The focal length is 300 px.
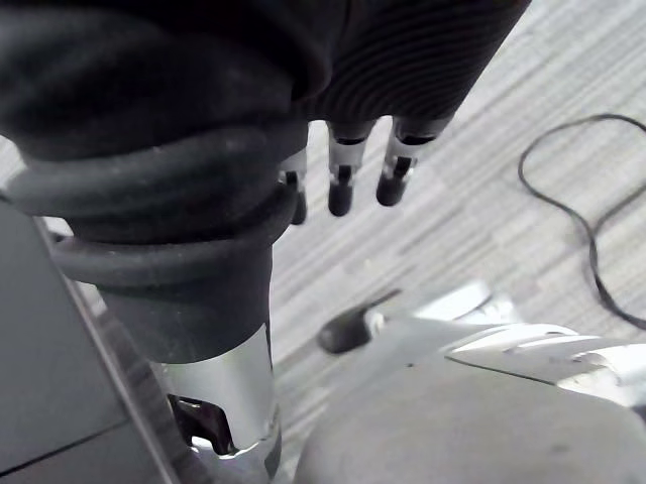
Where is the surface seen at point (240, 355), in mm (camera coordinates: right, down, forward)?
(-19, 25, 78)

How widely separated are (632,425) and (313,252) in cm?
56.4

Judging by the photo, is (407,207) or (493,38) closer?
(493,38)

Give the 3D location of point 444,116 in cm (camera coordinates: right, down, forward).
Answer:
(4.4, -4.7, 10.4)

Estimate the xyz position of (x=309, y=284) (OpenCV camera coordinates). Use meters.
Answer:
(-0.011, 0.063, 0.648)

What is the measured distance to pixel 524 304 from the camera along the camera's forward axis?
1.788ft

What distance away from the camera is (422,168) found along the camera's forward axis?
623mm

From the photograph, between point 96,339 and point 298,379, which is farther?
point 298,379

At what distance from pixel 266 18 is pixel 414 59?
0.152 ft

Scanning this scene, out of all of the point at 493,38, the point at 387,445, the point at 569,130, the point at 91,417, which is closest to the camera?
the point at 493,38

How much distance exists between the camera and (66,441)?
329 millimetres

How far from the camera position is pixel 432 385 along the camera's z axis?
0.16 metres

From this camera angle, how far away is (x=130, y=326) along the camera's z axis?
68 mm

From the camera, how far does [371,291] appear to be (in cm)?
61.3

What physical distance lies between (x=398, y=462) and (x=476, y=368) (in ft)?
0.24

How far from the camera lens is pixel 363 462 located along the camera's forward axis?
0.391ft

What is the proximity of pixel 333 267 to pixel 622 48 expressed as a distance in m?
0.68

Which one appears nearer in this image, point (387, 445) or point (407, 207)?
point (387, 445)

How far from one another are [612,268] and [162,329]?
70.1 centimetres

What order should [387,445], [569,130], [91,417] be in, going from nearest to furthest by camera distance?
1. [387,445]
2. [91,417]
3. [569,130]

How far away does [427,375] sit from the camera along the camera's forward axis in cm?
16.7

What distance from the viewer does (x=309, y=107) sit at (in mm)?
82

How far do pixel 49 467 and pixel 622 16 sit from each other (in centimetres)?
112.0
